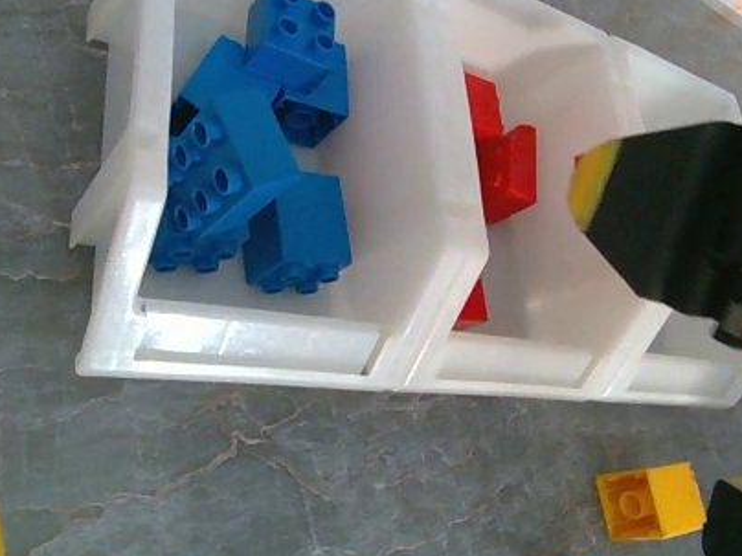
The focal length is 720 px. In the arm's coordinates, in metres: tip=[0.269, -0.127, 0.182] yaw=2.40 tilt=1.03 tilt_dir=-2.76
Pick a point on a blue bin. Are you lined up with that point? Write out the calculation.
Blue bin: at (256, 338)
Where the gripper would land, going straight down: (32, 554)
Error right in the picture ≈ 0.050 m
Error up in the picture ≈ 0.066 m
Picture right, in the arm's axes = (cos(yaw), sin(yaw)) = (cos(2.40), sin(2.40)) = (-0.737, 0.675)
Picture up, in the arm's axes = (-sin(yaw), cos(yaw)) = (-0.675, -0.737)
Move = error right · picture right + error up · picture up = 0.050 · (-0.737, 0.675) + 0.066 · (-0.675, -0.737) = (-0.081, -0.015) m
New position = tip + move = (0.269, -0.127) + (-0.081, -0.015) = (0.188, -0.142) m
Length of the move = √((-0.081)² + (-0.015)²) = 0.082 m
Lined up (within 0.02 m)? 0.082 ≥ 0.02, so no
